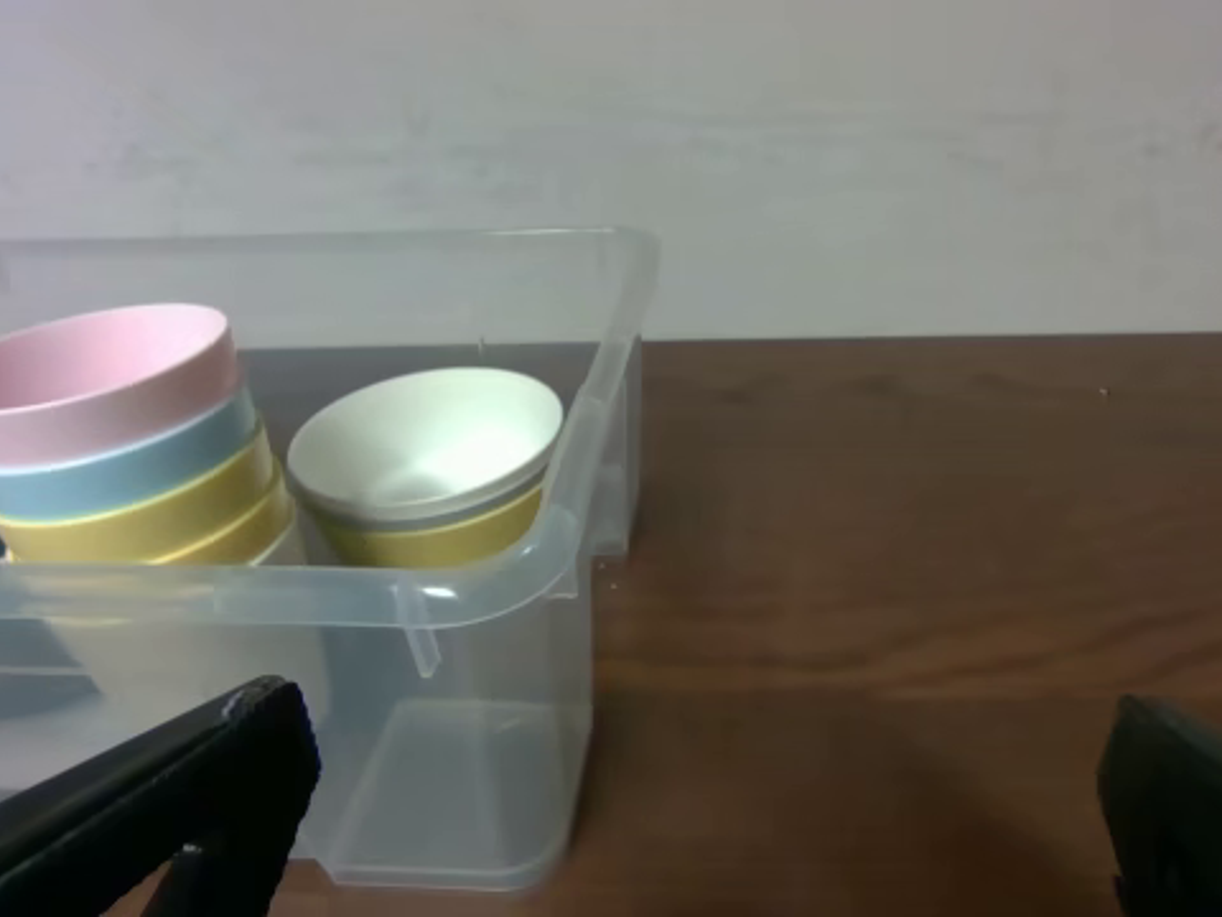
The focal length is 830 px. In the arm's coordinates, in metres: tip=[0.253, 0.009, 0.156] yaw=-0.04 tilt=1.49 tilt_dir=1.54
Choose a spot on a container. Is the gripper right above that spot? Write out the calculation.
Container: at (456, 645)
Spot straight below the gripper: below the image
Offset right in the image ≈ -0.059 m
Offset up in the image ≈ 0.076 m
Image right, in the arm's axes = (cos(yaw), sin(yaw)) = (cos(-0.04), sin(-0.04)) = (0.999, -0.040)
Image up, in the arm's axes = (-sin(yaw), cos(yaw)) = (0.040, 0.999)
Move = offset right × image right + offset up × image up = -0.059 × (0.999, -0.040) + 0.076 × (0.040, 0.999) = (-0.056, 0.078) m
Goal = tip + move = (0.253, 0.009) + (-0.056, 0.078) = (0.197, 0.087) m
Length of the move = √((-0.056)² + 0.078²) = 0.096 m
Lined up (within 0.02 m)? 0.096 ≥ 0.02, so no
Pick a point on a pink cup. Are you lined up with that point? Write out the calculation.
Pink cup: at (156, 378)
Spot straight below the gripper: below the image
Offset right in the image ≈ -0.139 m
Offset up in the image ≈ 0.125 m
Image right, in the arm's axes = (cos(yaw), sin(yaw)) = (cos(-0.04), sin(-0.04)) = (0.999, -0.040)
Image up, in the arm's axes = (-sin(yaw), cos(yaw)) = (0.040, 0.999)
Move = offset right × image right + offset up × image up = -0.139 × (0.999, -0.040) + 0.125 × (0.040, 0.999) = (-0.134, 0.130) m
Goal = tip + move = (0.253, 0.009) + (-0.134, 0.130) = (0.119, 0.139) m
Length of the move = √((-0.134)² + 0.130²) = 0.187 m
Lined up (within 0.02 m)? 0.187 ≥ 0.02, so no
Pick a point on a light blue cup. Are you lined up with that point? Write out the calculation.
Light blue cup: at (87, 485)
Spot straight below the gripper: below the image
Offset right in the image ≈ -0.160 m
Offset up in the image ≈ 0.113 m
Image right, in the arm's axes = (cos(yaw), sin(yaw)) = (cos(-0.04), sin(-0.04)) = (0.999, -0.040)
Image up, in the arm's axes = (-sin(yaw), cos(yaw)) = (0.040, 0.999)
Move = offset right × image right + offset up × image up = -0.160 × (0.999, -0.040) + 0.113 × (0.040, 0.999) = (-0.155, 0.119) m
Goal = tip + move = (0.253, 0.009) + (-0.155, 0.119) = (0.098, 0.128) m
Length of the move = √((-0.155)² + 0.119²) = 0.195 m
Lined up (within 0.02 m)? 0.195 ≥ 0.02, so no
